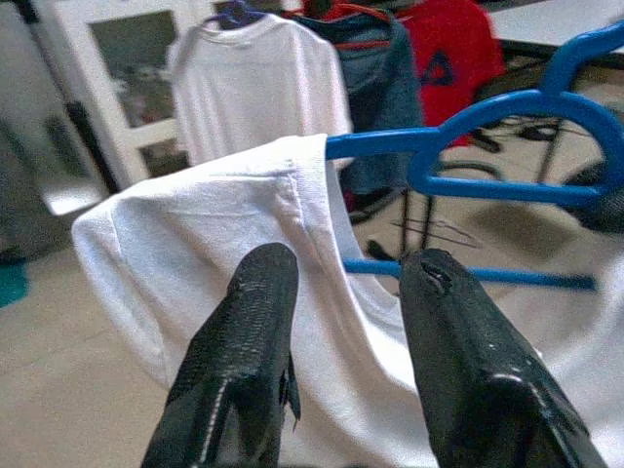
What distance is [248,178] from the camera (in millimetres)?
175

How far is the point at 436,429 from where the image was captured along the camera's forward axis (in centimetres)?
7.1

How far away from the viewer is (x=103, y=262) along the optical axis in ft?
0.670

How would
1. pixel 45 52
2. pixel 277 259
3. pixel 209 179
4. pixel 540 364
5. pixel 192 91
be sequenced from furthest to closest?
1. pixel 192 91
2. pixel 45 52
3. pixel 209 179
4. pixel 277 259
5. pixel 540 364

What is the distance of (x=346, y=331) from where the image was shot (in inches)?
7.67

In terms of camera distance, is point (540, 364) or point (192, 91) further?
point (192, 91)

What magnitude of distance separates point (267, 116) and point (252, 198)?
2.115ft

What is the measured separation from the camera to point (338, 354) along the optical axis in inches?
7.99

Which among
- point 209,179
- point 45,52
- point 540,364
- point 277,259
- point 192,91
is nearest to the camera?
point 540,364

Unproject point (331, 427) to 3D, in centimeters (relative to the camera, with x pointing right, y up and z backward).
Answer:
(1.0, -11.2, -22.9)

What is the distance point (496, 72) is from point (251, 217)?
0.878 metres

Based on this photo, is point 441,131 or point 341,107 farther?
point 341,107

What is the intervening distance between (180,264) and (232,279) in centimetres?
12.6

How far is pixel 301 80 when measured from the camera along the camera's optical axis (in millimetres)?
703

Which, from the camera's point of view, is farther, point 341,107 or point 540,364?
point 341,107

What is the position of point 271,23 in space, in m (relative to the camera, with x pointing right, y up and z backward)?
(-0.075, 0.360, -0.667)

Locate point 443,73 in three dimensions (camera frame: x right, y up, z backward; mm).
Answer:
(288, 364, -883)

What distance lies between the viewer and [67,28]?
104.1 cm

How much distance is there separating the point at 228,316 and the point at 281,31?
704 mm

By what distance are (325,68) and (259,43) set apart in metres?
0.125

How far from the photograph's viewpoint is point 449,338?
67mm

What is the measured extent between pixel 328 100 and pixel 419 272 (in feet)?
2.221

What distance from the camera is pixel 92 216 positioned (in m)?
0.193
